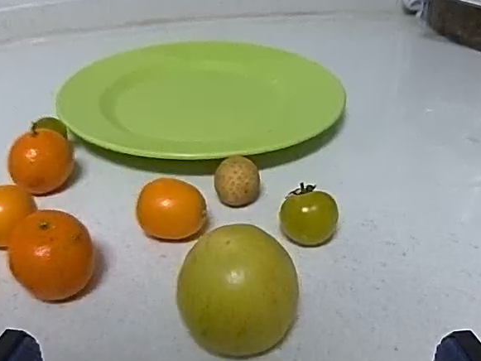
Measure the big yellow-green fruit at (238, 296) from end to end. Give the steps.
True size ≈ 5.2 cm
Opposite edges: (238, 223), (238, 358)
Size in pixels = 358 − 223 = 135 px
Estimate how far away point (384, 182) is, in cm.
31.0
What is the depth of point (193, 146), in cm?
31.8
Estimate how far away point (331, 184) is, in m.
0.31
